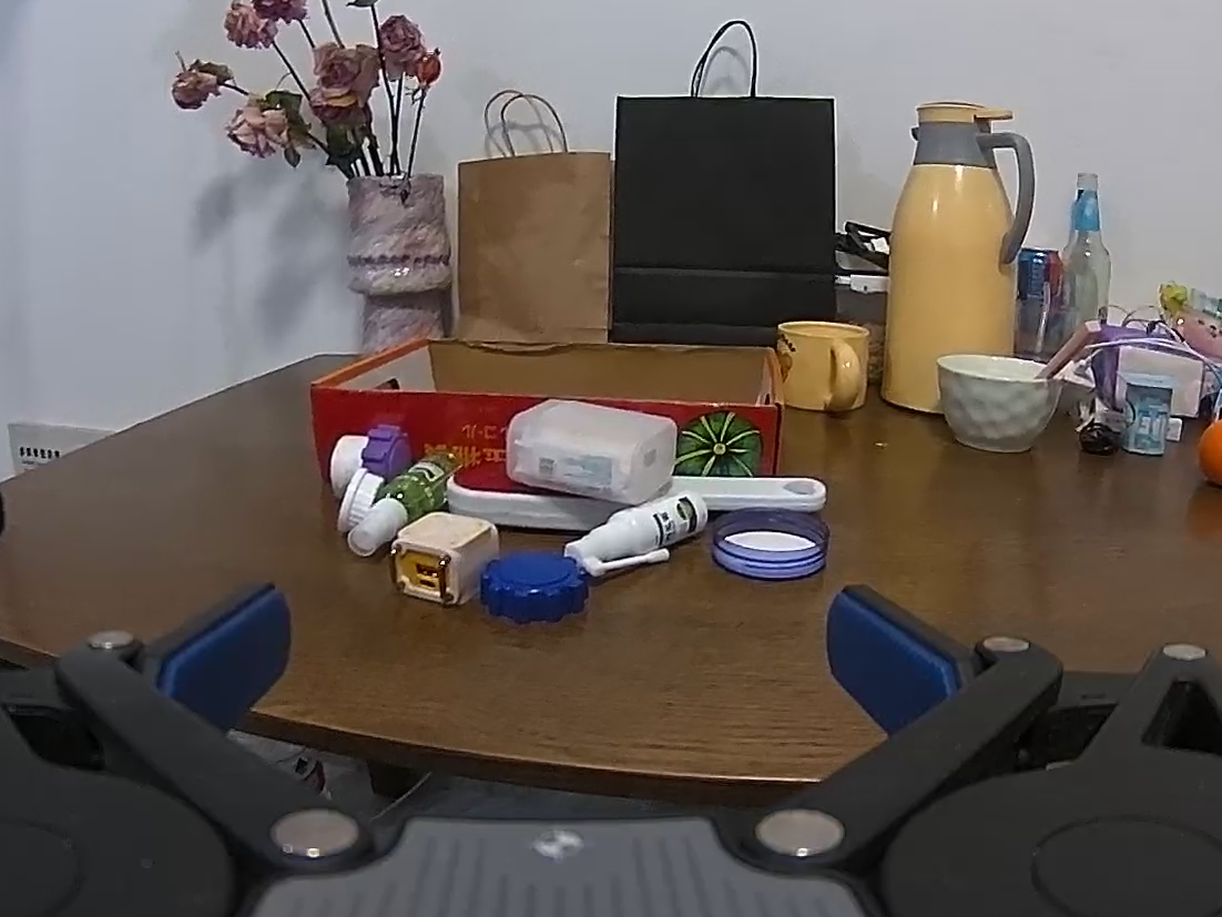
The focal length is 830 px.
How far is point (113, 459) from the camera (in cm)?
64.5
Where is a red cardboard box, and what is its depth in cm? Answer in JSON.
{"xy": [445, 419], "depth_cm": 55.2}
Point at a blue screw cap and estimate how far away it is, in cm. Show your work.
Pixel: (518, 584)
Opposite edges: (480, 587), (587, 587)
Apparent size = 587 - 480 = 107 px
True size ≈ 5.2 cm
Depth = focal length × true size / apparent size = 830 × 5.2 / 107 = 40.3 cm
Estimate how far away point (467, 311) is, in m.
1.055
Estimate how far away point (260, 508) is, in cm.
53.8
